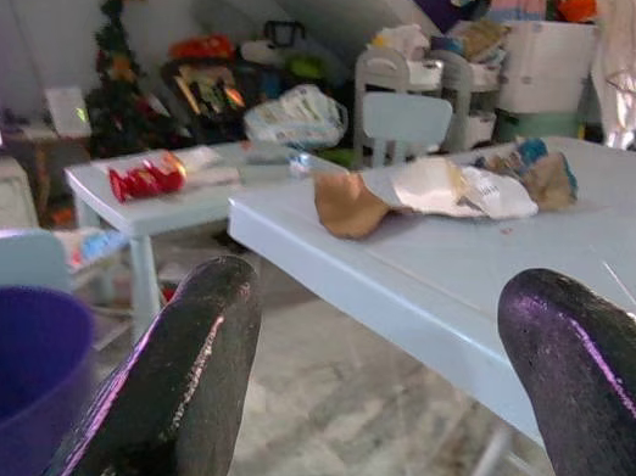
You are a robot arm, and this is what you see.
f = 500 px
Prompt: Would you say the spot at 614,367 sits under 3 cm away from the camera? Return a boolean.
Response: False

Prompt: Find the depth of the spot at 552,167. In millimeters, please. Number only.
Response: 551

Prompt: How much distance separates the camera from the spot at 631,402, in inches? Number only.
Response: 2

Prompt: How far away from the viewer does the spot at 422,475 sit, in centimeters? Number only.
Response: 111

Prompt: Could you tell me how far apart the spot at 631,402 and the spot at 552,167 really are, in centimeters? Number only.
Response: 55

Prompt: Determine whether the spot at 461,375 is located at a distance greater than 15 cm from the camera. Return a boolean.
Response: True

